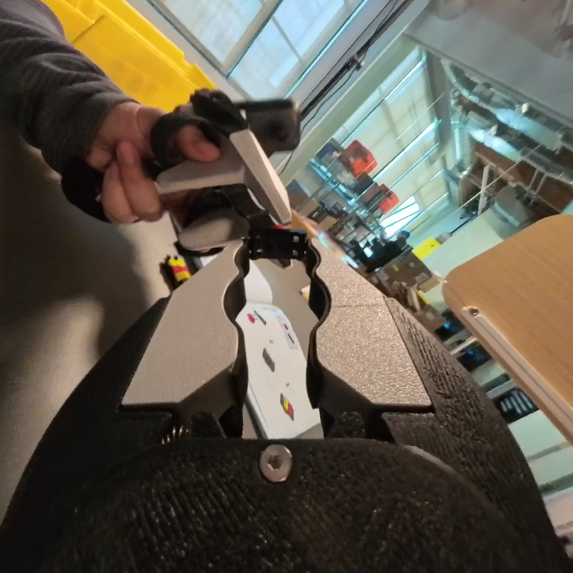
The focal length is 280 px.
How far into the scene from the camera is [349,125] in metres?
4.106

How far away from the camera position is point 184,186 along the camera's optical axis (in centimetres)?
14.2

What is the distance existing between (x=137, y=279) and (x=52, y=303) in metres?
0.062

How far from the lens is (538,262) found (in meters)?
0.421

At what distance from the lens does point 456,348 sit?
1.115 metres

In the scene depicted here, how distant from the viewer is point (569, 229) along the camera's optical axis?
16.64 inches

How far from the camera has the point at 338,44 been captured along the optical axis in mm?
3013

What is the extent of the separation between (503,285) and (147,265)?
0.475m

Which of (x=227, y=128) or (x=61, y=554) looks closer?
(x=61, y=554)

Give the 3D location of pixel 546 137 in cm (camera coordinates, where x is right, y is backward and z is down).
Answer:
(272.3, -294.1, -158.3)

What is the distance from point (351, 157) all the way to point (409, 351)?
14.338 ft

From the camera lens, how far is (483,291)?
0.432 metres

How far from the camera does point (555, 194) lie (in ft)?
13.912

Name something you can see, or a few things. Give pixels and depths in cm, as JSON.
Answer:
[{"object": "wooden board", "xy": [544, 294], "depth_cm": 40.2}]

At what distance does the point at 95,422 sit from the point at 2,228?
0.573 ft

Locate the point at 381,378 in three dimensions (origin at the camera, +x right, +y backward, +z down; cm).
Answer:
(2.3, -7.1, 2.2)

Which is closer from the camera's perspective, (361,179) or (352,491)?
(352,491)

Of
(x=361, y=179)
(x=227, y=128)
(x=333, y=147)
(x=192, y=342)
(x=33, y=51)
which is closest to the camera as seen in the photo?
(x=192, y=342)
